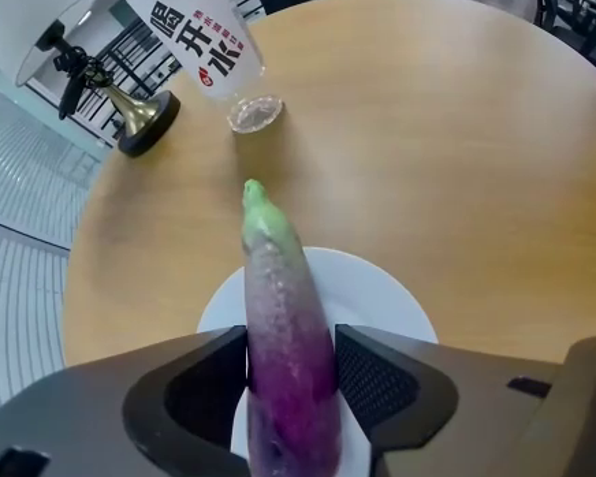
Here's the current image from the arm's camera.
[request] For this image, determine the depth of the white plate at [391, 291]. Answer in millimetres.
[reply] approx. 110 millimetres
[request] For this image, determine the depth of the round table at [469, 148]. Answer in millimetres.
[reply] approx. 126 millimetres
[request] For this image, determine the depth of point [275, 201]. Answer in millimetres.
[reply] approx. 160 millimetres
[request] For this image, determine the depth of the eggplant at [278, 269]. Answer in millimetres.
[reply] approx. 84 millimetres
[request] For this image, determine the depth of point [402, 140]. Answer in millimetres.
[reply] approx. 144 millimetres
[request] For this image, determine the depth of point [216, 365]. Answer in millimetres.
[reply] approx. 67 millimetres
